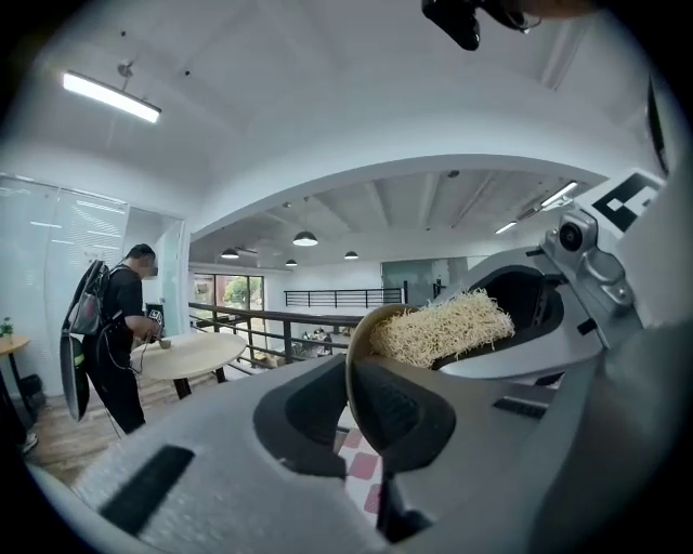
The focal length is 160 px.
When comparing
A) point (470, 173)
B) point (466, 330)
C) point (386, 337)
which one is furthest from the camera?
point (470, 173)

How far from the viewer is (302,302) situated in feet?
26.252

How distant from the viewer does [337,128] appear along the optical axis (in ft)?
4.050

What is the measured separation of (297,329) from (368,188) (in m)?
7.205

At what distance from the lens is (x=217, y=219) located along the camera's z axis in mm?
1818

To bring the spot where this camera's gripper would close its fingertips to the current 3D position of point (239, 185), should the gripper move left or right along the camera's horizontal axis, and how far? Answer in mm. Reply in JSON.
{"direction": "left", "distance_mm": 1339}

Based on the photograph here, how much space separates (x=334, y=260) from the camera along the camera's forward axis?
7504 mm

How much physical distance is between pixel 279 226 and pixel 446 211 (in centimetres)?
602.4

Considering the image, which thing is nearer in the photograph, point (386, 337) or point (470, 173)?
point (386, 337)

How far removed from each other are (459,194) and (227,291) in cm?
901.9

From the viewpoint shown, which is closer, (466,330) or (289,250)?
(466,330)

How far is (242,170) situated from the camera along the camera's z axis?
1.686 meters

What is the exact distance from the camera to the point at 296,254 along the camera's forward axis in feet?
25.674

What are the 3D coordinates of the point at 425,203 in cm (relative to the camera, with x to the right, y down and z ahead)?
(240.4, -217.0, 454.2)

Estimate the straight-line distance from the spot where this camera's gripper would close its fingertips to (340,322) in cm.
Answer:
116.8

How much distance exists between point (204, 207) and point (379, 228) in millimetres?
6123

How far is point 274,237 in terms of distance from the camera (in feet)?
20.699

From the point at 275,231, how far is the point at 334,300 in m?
3.994

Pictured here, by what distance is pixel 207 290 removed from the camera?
5064 mm

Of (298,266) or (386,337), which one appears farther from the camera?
(298,266)

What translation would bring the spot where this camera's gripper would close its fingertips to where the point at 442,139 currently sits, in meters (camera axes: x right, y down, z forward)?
(0.718, -1.085, 0.817)

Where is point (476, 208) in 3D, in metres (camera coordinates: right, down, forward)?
(4.269, -2.170, 4.330)

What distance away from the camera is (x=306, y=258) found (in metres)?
7.814

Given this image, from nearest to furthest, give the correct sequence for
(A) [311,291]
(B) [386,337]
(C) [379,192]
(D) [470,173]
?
(B) [386,337]
(D) [470,173]
(C) [379,192]
(A) [311,291]

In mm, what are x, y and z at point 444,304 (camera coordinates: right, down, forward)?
(62, 19, 94)

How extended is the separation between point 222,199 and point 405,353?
266.4 centimetres

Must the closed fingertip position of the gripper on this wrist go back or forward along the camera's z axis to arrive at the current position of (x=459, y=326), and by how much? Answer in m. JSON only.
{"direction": "back", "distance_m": 0.031}
